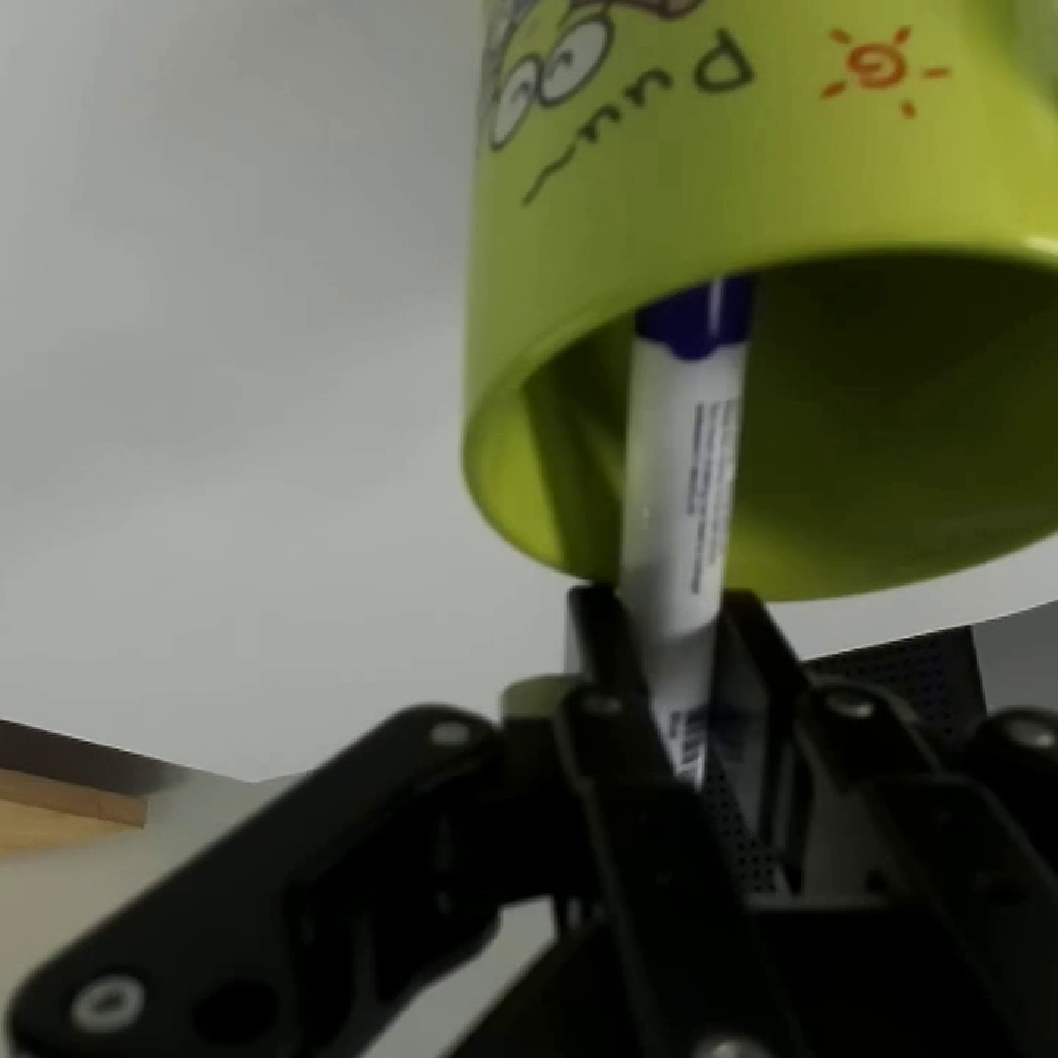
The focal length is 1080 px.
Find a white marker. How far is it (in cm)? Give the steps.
Location: (685, 469)
Edge pixels: (623, 523), (728, 531)
Span in pixels = sqrt((728 - 623)^2 + (531 - 523)^2) = 105 px
True span: about 1.5 cm
Distance from the camera = focal length * true span / span in pixels = 1080 * 1.5 / 105 = 15.4 cm
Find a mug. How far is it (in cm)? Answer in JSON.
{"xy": [792, 178], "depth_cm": 10.5}
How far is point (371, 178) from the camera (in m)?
0.224
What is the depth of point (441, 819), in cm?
11.3
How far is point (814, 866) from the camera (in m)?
0.122
